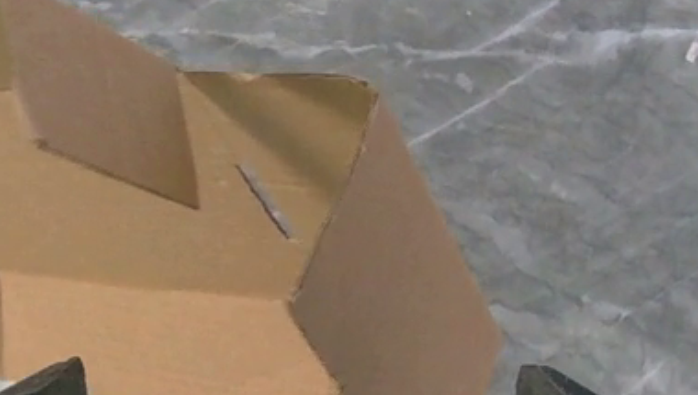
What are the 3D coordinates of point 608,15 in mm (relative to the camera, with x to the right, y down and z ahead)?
(101, -70, 320)

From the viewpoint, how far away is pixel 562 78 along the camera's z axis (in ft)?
1.039

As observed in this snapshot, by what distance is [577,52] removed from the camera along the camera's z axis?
1.044ft

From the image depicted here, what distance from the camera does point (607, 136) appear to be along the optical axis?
306 millimetres

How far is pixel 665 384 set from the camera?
27.4 centimetres

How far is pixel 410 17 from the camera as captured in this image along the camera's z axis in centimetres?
34.0

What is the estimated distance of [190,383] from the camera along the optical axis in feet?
0.901

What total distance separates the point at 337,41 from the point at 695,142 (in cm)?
14.7

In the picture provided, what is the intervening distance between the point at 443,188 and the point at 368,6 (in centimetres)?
8.7

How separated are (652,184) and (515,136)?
2.12 inches

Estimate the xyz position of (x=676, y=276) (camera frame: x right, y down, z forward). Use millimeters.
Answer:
(117, 29, 285)

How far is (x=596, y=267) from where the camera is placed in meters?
0.292

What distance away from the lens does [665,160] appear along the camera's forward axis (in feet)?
0.977

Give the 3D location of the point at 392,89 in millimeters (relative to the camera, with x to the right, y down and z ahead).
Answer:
(17, -43, 333)

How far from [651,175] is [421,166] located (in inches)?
3.36

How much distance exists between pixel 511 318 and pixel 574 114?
0.270 ft

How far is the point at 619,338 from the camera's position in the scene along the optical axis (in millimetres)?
283
